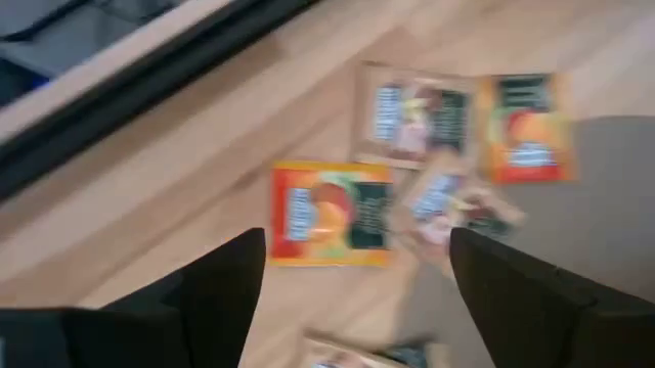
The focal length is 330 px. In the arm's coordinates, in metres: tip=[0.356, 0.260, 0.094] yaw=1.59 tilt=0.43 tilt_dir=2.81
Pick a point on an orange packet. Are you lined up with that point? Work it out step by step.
Orange packet: at (330, 213)
Where the gripper would land: (322, 226)
Error right in the picture ~ 0.004 m
Error up in the picture ~ 0.008 m
Picture right, in the arm's axes = (cos(yaw), sin(yaw)) = (cos(1.59), sin(1.59)) = (-0.019, 1.000)
Picture up, in the arm's axes = (-sin(yaw), cos(yaw)) = (-1.000, -0.019)
Move = error right * picture right + error up * picture up = 0.004 * (-0.019, 1.000) + 0.008 * (-1.000, -0.019) = (-0.008, 0.004) m
Goal = tip + move = (0.356, 0.260) + (-0.008, 0.004) = (0.348, 0.264) m
Length of the move = sqrt((-0.008)**2 + 0.004**2) = 0.009 m
Lined up (within 0.02 m)? 0.009 < 0.02, so yes
